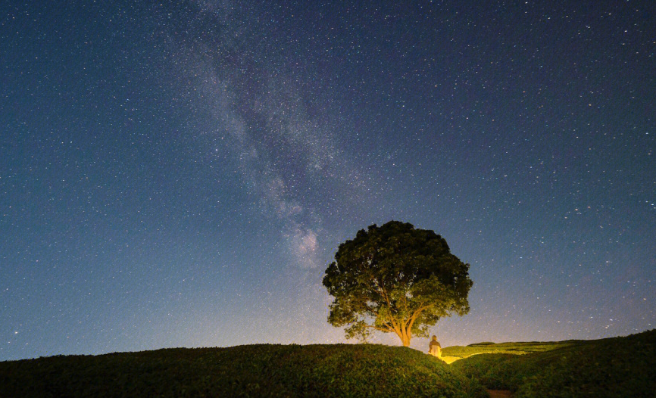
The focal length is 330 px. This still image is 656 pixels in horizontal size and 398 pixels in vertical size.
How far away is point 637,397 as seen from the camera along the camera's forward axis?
9.76 m

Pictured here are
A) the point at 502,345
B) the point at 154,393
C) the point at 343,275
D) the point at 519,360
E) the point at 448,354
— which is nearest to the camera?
the point at 154,393

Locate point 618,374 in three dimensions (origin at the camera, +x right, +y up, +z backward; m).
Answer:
(8.83, -5.43, -10.93)

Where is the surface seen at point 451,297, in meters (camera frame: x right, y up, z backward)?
(9.58, -7.93, -26.94)

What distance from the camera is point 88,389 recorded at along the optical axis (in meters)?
8.78

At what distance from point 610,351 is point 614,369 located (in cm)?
166

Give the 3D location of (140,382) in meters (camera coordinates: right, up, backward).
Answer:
(-5.47, -5.43, -9.63)

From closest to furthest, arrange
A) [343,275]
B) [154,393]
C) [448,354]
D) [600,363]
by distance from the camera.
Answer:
[154,393] < [600,363] < [343,275] < [448,354]

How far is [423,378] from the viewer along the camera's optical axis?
585 inches

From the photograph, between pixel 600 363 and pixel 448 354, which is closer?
pixel 600 363

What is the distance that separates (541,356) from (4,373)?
25.4 m

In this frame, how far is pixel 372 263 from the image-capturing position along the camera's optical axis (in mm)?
28831

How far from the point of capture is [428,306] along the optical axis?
2706cm

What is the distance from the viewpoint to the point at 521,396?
12.6 metres

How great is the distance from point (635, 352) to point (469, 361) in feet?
52.8

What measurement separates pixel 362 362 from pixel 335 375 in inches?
70.8

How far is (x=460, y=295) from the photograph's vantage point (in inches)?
1116

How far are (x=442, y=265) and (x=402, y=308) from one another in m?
4.64

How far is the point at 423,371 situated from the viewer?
51.1ft

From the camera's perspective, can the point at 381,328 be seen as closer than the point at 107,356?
No

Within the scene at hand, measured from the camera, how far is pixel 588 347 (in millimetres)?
15035

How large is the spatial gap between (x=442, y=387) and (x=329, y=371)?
4.77m

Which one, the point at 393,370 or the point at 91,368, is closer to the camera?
the point at 91,368
